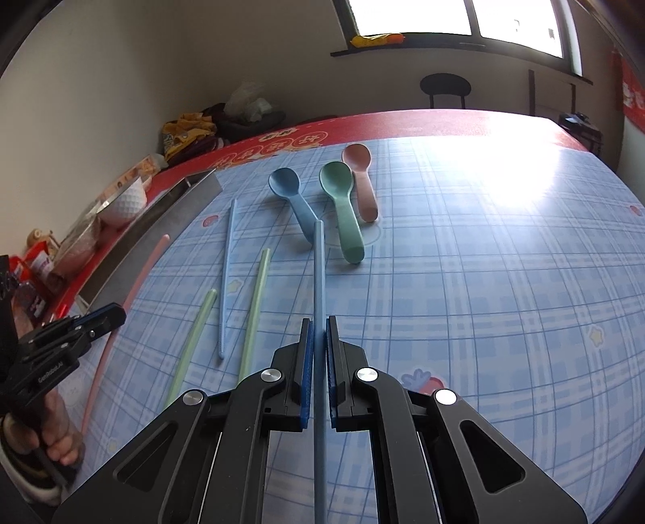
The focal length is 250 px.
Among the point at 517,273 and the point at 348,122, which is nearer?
the point at 517,273

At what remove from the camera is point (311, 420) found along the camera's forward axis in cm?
11.4

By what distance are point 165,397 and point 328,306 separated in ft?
0.459

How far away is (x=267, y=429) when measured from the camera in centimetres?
6.7

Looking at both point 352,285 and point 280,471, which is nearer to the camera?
point 280,471

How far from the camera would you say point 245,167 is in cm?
41.1

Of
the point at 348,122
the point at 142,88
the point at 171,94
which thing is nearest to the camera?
the point at 348,122

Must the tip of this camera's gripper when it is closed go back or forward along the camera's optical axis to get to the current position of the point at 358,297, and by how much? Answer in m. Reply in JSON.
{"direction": "forward", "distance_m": 0.032}

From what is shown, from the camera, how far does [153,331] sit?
190mm

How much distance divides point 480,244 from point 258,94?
118.0 centimetres

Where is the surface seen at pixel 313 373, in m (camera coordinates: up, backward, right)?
(-0.047, -0.103, -0.002)

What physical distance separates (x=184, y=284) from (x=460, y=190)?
29.2 cm

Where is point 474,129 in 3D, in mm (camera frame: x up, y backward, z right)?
(237, -317, 268)

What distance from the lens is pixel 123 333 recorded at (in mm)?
200

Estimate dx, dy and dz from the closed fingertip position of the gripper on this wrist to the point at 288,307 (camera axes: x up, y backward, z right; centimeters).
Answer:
(0.9, -4.2, -2.2)

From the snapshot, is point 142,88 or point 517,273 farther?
point 142,88

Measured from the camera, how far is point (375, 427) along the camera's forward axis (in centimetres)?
6.4

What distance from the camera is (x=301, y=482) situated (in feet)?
0.295

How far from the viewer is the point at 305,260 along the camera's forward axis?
0.199m

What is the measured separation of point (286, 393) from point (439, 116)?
0.529 m

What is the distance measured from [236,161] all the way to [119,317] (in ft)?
1.330

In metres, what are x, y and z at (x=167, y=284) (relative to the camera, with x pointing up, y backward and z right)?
(-0.018, -0.234, -0.162)

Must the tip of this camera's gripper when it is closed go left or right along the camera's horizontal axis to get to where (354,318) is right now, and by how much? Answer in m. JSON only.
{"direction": "right", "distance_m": 0.021}

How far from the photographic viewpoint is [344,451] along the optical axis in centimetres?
9.8

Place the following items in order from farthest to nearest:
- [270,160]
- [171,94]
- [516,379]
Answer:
[171,94]
[270,160]
[516,379]

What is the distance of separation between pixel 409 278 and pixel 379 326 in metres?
0.041

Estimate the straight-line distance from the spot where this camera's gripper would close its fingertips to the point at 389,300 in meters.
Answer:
0.053
